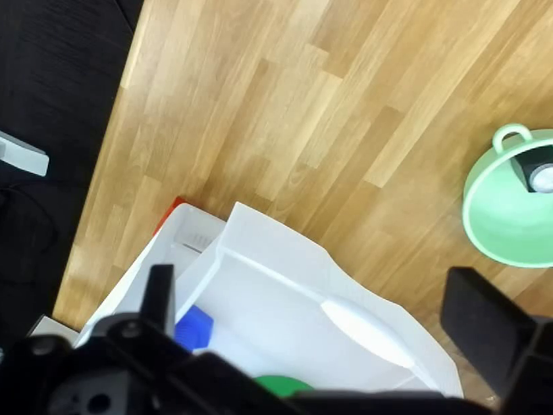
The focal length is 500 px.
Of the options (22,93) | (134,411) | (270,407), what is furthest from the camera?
(22,93)

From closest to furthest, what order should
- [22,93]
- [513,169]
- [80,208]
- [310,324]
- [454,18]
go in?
[310,324] → [454,18] → [513,169] → [22,93] → [80,208]

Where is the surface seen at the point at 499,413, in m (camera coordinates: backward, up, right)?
(-0.084, -0.033, 0.036)

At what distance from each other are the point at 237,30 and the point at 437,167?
285 millimetres

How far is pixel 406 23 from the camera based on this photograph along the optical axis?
54.0 centimetres

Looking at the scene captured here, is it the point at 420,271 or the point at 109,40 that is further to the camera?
the point at 109,40

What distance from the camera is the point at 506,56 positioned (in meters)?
0.550

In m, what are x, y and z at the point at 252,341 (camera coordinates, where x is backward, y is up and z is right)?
(-0.507, -0.138, -0.025)

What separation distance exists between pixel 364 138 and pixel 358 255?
175 millimetres

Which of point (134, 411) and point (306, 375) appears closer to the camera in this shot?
point (134, 411)

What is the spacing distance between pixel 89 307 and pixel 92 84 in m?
0.842

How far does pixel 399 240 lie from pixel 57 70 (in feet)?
3.924

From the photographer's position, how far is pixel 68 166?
5.261 ft

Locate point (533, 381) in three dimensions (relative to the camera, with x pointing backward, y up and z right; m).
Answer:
(-0.097, -0.032, 0.047)

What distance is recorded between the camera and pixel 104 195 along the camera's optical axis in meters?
0.705

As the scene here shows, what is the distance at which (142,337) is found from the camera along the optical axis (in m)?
0.109

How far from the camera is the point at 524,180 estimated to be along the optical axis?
1.892 feet

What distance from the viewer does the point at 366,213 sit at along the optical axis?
0.665m

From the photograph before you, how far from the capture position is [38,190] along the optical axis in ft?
5.491

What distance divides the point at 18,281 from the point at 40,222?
35.3 cm

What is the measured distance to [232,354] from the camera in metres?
0.518

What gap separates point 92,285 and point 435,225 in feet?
1.784

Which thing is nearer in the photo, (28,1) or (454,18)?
(454,18)
